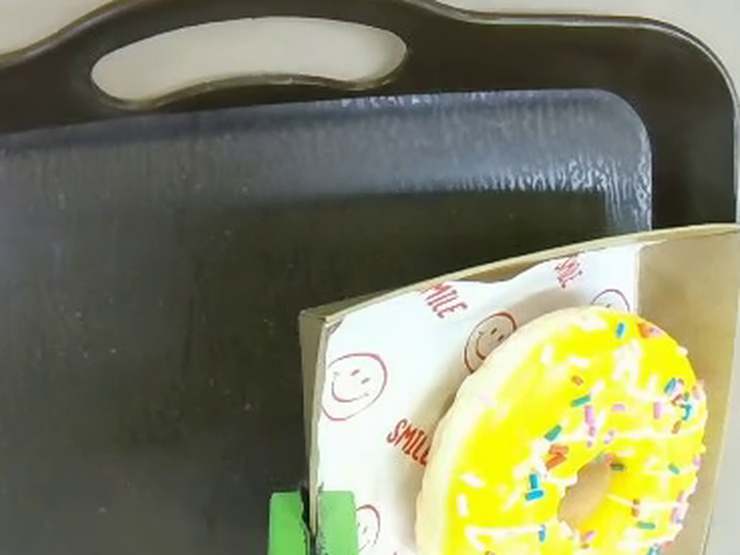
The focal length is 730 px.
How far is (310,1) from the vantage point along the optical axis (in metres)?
0.172

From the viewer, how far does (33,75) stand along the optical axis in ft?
0.583

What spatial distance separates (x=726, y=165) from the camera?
20.8 centimetres

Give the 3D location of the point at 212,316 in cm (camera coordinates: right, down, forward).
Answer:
(-4.8, 1.2, 21.6)

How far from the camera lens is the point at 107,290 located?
209mm

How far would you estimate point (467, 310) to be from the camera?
6.76 inches

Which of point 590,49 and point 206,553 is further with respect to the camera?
point 206,553

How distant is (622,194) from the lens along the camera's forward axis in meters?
0.230

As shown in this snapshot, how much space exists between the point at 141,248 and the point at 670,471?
16.4cm

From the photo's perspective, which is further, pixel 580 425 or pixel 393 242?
pixel 393 242

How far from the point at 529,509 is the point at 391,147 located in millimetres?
110

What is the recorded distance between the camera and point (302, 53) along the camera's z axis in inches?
7.97

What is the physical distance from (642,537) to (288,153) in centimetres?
15.0

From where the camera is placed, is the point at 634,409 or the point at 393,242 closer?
the point at 634,409

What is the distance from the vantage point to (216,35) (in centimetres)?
19.7

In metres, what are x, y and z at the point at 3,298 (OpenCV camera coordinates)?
(-0.112, 0.006, 0.203)

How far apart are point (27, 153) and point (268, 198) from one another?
7.4 centimetres
